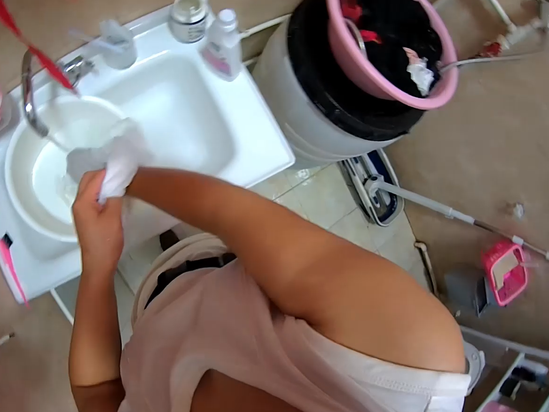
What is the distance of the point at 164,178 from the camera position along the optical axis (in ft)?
1.169

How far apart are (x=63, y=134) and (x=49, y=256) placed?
0.307m

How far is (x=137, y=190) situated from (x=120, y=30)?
375 mm

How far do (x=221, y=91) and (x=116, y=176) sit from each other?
1.332 feet

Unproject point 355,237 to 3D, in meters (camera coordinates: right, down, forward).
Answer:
(0.435, 0.175, 1.506)

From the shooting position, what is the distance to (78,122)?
0.554m

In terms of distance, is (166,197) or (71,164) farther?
(71,164)

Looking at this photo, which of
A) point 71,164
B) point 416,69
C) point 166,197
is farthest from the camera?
point 416,69

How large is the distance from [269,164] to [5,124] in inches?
25.24

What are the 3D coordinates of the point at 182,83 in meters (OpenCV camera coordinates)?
(-0.235, -0.317, 0.675)

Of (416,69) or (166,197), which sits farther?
(416,69)

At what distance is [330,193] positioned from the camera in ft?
5.575

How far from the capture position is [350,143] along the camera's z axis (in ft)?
2.839

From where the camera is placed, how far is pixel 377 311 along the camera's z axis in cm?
18.7

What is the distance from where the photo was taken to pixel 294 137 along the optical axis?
88.7 cm

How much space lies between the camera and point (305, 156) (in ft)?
3.054

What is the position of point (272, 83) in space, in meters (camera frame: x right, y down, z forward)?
(0.000, -0.384, 0.860)

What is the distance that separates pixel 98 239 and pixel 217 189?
15.3cm

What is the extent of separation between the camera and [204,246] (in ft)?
1.516

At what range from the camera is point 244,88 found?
2.091 feet

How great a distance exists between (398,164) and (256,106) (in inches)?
43.77

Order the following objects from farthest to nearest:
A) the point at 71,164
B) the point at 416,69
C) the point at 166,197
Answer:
the point at 416,69 → the point at 71,164 → the point at 166,197
